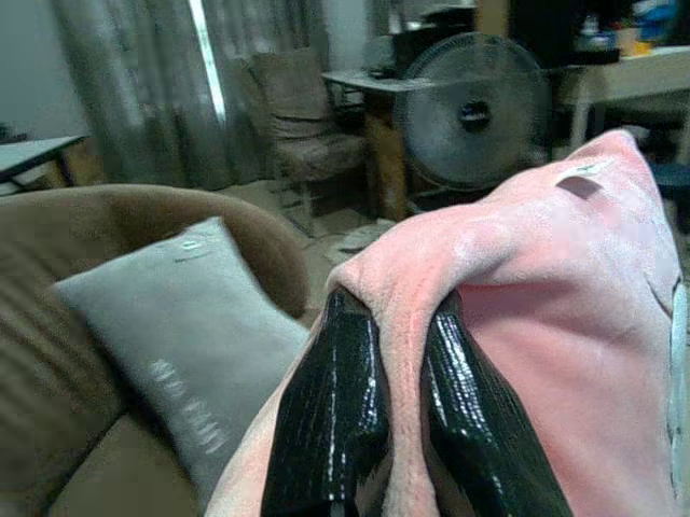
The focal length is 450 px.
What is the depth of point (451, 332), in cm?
7.1
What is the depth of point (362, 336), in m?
0.072
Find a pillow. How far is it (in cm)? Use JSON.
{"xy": [178, 309], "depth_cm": 63.6}
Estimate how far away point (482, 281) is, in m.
0.100
